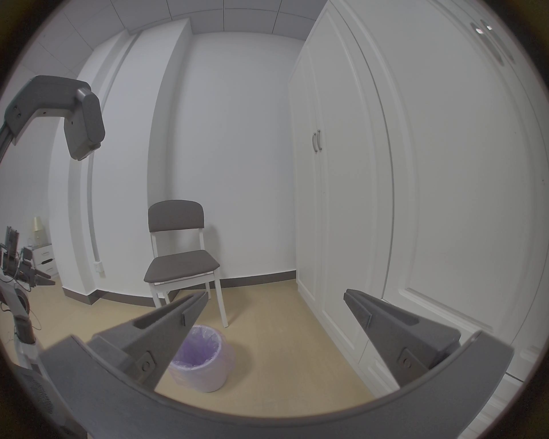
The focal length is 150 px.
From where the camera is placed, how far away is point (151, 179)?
0.84 m

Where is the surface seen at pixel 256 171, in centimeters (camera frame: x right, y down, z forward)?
(-15.4, -40.8, 121.6)

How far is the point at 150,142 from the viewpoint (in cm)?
78.1

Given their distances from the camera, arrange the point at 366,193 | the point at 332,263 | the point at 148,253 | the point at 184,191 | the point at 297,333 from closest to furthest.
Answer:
1. the point at 366,193
2. the point at 332,263
3. the point at 297,333
4. the point at 148,253
5. the point at 184,191

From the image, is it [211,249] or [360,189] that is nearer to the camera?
[360,189]

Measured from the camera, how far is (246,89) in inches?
43.47

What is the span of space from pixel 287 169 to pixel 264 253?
770mm

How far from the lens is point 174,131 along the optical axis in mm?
1020

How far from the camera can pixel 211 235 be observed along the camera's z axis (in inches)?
46.88

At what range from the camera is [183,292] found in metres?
1.08

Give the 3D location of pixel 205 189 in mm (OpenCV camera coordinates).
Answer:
(-569, -254, 1141)

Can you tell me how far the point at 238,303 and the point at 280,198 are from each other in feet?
3.04

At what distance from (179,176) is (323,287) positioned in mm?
1324

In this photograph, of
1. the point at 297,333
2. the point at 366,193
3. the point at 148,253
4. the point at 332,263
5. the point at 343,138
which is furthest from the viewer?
the point at 148,253

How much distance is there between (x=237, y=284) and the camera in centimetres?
127.1

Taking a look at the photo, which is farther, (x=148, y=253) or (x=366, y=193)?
(x=148, y=253)

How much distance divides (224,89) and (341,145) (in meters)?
1.29

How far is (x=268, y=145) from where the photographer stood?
1.21m

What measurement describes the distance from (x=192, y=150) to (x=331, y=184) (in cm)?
112.9

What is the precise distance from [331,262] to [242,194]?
0.87 m

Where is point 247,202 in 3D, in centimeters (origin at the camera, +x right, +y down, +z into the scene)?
(-22.7, -14.6, 122.8)

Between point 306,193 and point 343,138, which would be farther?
point 306,193

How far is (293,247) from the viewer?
135.8 centimetres
